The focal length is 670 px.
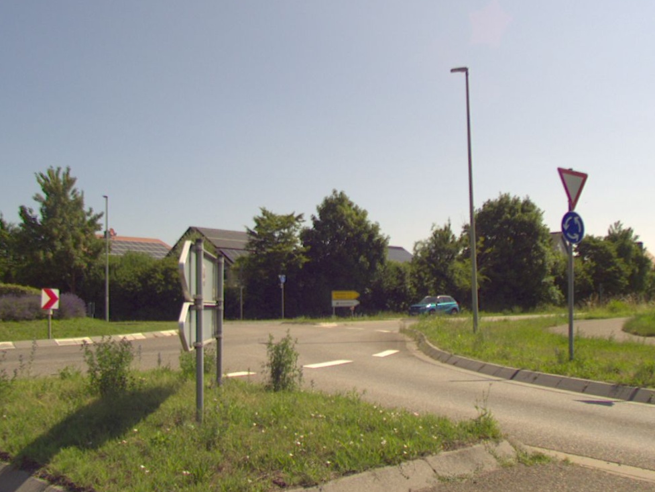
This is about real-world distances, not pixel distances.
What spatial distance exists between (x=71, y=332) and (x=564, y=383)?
47.0 feet

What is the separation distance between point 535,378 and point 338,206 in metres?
38.9

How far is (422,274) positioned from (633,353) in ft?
125

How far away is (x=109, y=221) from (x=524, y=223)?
120 feet

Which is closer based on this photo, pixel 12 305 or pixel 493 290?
pixel 12 305

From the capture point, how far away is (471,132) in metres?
20.8

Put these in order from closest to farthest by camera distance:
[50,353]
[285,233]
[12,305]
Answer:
[50,353]
[12,305]
[285,233]

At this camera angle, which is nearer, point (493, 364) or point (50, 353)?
point (493, 364)

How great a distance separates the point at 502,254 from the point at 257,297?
76.4 feet

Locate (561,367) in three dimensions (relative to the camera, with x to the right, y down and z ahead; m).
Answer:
(3.89, 1.97, 11.21)

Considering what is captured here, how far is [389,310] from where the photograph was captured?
169 ft

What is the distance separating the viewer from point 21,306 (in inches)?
749

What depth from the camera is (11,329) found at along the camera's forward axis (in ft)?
59.3

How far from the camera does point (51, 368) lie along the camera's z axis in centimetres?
1125

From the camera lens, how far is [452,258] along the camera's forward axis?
56.1 meters

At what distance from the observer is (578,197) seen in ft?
40.7

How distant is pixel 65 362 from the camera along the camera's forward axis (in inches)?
486

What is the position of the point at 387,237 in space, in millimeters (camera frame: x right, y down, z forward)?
(4404, -602, 48814)

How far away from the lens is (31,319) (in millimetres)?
19331

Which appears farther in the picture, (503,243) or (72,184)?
(503,243)

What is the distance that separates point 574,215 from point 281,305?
36.2 m

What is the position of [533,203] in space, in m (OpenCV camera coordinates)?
(19.03, -3.80, 62.44)

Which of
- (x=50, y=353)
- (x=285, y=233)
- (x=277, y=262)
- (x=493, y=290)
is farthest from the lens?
(x=493, y=290)
